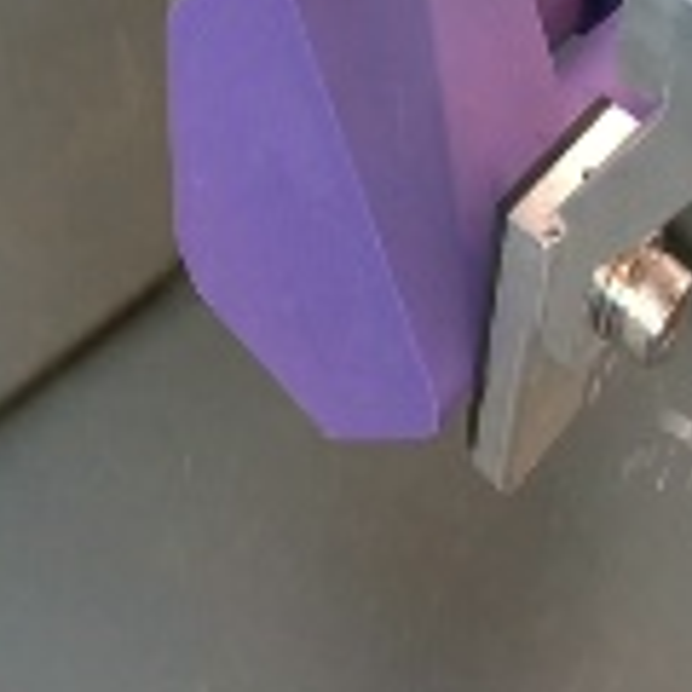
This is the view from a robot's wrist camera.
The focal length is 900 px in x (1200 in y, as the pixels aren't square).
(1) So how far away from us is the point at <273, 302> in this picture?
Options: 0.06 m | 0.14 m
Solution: 0.14 m
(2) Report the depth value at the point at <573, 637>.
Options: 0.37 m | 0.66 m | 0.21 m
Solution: 0.21 m
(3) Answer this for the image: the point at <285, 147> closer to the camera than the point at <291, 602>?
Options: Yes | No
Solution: Yes
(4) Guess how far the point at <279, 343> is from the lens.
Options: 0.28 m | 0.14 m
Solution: 0.14 m
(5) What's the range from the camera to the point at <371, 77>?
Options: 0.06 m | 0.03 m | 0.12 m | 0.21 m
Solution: 0.12 m
